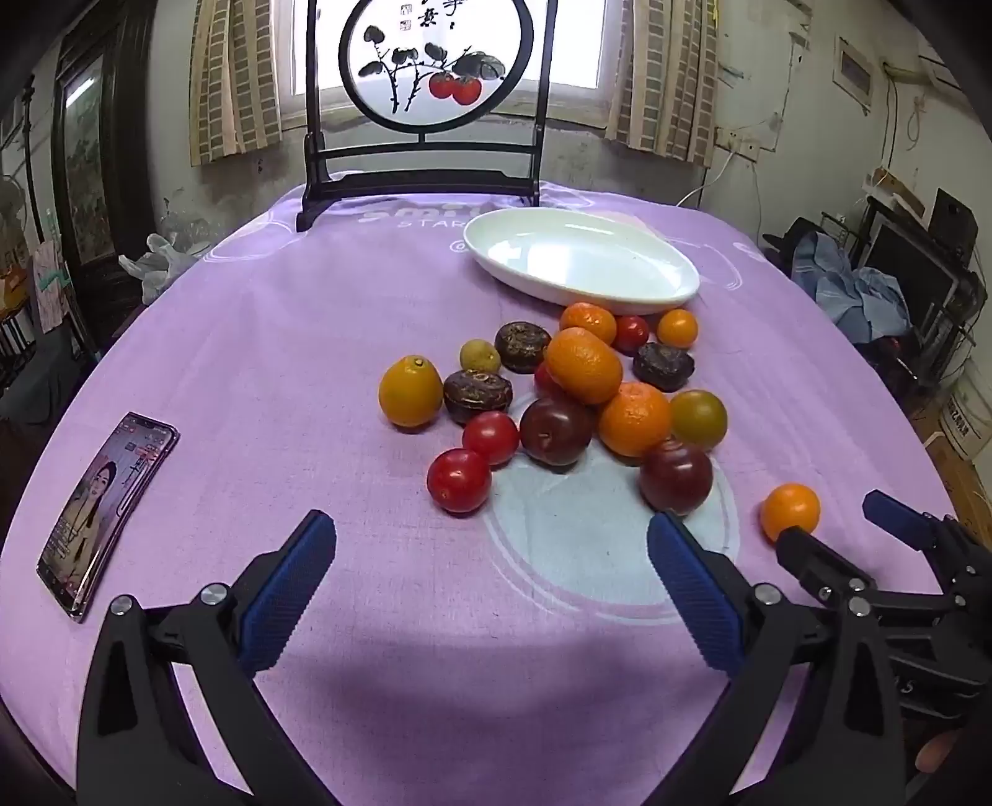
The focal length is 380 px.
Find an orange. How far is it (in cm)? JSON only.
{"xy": [580, 362], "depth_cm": 19.2}
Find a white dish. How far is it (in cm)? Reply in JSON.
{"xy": [556, 256], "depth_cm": 40.4}
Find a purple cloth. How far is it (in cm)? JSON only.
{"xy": [428, 678], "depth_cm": 12.9}
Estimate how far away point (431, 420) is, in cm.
23.0
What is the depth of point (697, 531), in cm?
18.4
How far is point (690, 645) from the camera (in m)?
0.137
